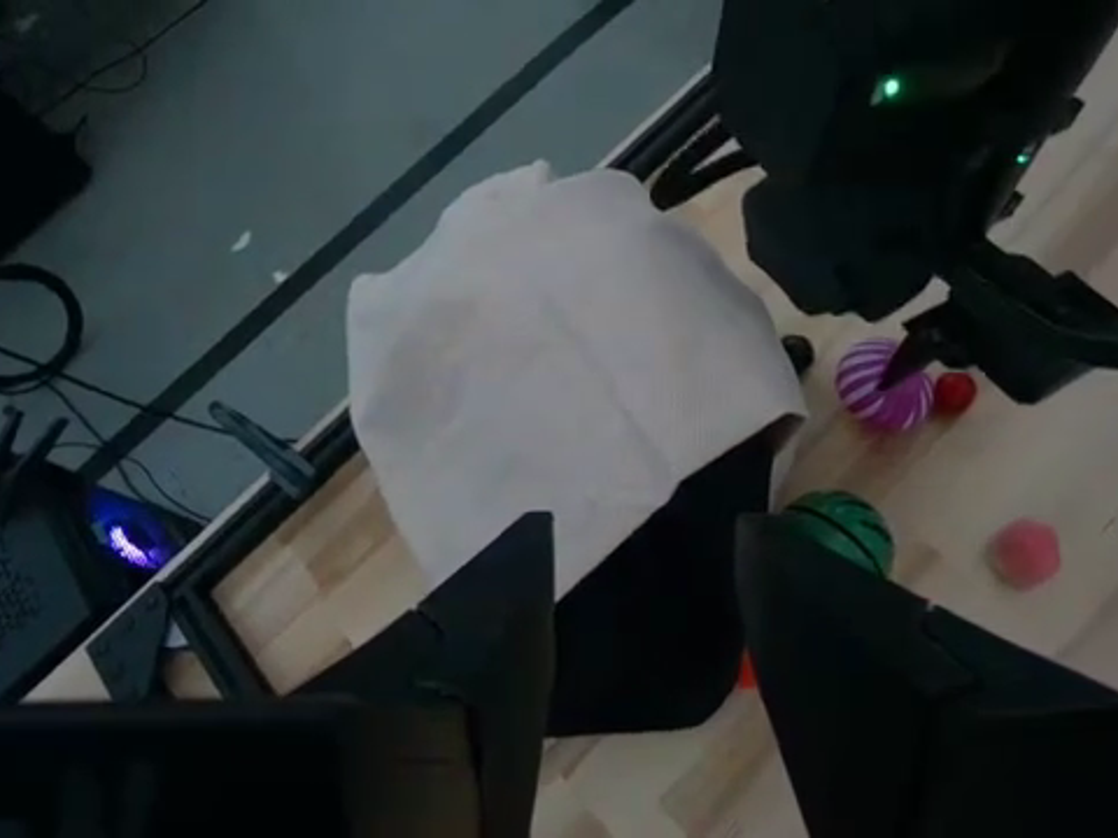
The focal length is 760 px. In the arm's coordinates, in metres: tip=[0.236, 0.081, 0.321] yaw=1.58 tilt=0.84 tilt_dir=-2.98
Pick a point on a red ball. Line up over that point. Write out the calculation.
Red ball: at (1028, 548)
Where the gripper would land: (713, 746)
Error right in the picture ≈ 0.168 m
Error up in the picture ≈ 0.087 m
Picture right, in the arm's axes = (cos(yaw), sin(yaw)) = (cos(1.58), sin(1.58)) = (-0.009, 1.000)
Picture up, in the arm's axes = (-sin(yaw), cos(yaw)) = (-1.000, -0.009)
Move = error right × picture right + error up × picture up = 0.168 × (-0.009, 1.000) + 0.087 × (-1.000, -0.009) = (-0.089, 0.167) m
New position = tip + move = (0.236, 0.081) + (-0.089, 0.167) = (0.147, 0.248) m
Length of the move = √((-0.089)² + 0.167²) = 0.189 m
Already lined up (within 0.02 m)? 0.189 ≥ 0.02, so no
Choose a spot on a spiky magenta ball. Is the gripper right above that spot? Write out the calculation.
Spiky magenta ball: at (893, 408)
Where the gripper would land: (713, 746)
Error right in the picture ≈ 0.114 m
Error up in the picture ≈ 0.167 m
Picture right, in the arm's axes = (cos(yaw), sin(yaw)) = (cos(1.58), sin(1.58)) = (-0.009, 1.000)
Picture up, in the arm's axes = (-sin(yaw), cos(yaw)) = (-1.000, -0.009)
Move = error right × picture right + error up × picture up = 0.114 × (-0.009, 1.000) + 0.167 × (-1.000, -0.009) = (-0.168, 0.112) m
New position = tip + move = (0.236, 0.081) + (-0.168, 0.112) = (0.068, 0.193) m
Length of the move = √((-0.168)² + 0.112²) = 0.202 m
Lined up (within 0.02 m)? 0.202 ≥ 0.02, so no
